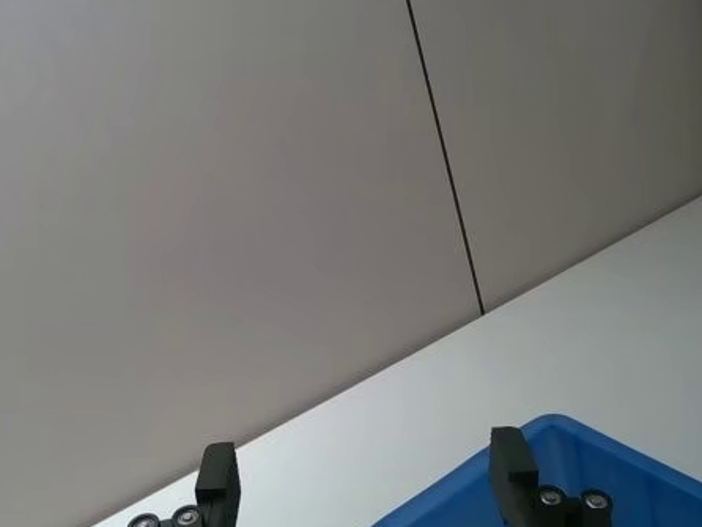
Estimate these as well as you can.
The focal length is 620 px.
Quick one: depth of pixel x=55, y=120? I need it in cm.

44.5 cm

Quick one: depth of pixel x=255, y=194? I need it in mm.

529 mm

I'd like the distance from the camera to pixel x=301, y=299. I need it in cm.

56.7 cm

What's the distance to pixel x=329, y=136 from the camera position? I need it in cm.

55.3 cm

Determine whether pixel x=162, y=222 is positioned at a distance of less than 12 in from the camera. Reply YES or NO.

NO

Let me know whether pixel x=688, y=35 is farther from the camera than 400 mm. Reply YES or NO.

YES

